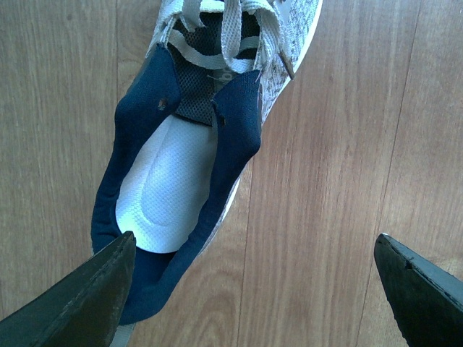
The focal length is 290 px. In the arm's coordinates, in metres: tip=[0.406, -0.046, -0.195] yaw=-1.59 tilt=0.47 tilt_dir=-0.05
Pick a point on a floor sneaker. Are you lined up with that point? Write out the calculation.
Floor sneaker: at (168, 199)
Where the gripper would land: (238, 196)
Offset right in the picture ≈ -0.044 m
Offset up in the picture ≈ 0.004 m
Picture right, in the arm's axes = (cos(yaw), sin(yaw)) = (cos(-1.59), sin(-1.59)) = (-0.019, -1.000)
Picture up, in the arm's axes = (-sin(yaw), cos(yaw)) = (1.000, -0.019)
Move = offset right × picture right + offset up × picture up = -0.044 × (-0.019, -1.000) + 0.004 × (1.000, -0.019) = (0.005, 0.044) m
Target = tip + move = (0.406, -0.046) + (0.005, 0.044) = (0.411, -0.002) m
Length of the move = √(0.005² + 0.044²) = 0.044 m
Lined up (within 0.02 m)? 0.044 ≥ 0.02, so no
